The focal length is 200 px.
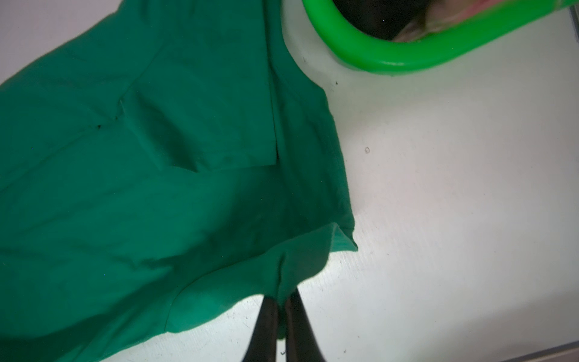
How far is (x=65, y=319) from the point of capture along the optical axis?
10.19 inches

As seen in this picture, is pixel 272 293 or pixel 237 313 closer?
pixel 272 293

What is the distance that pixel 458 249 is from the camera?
21.0 cm

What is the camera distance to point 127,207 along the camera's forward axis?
0.238 meters

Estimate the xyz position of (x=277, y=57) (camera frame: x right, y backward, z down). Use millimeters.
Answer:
(-1, -202, -115)

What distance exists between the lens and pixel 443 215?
209mm

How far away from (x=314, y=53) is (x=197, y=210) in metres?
0.202

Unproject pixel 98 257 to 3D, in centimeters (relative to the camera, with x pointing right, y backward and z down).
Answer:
(-21.8, -24.6, 8.7)

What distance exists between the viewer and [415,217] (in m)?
0.211

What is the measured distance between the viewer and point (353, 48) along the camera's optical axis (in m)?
0.118

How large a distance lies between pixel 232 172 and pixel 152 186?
9.6 cm

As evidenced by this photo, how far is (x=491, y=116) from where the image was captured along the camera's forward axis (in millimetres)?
197

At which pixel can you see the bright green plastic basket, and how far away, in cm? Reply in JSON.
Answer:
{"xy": [391, 59], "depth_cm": 11.5}

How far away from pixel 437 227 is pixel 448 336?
0.114 m

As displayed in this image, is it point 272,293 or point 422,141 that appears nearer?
point 272,293

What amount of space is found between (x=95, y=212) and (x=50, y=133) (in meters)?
0.101

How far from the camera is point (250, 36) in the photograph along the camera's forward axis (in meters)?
0.201

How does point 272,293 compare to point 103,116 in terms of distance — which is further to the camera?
point 103,116
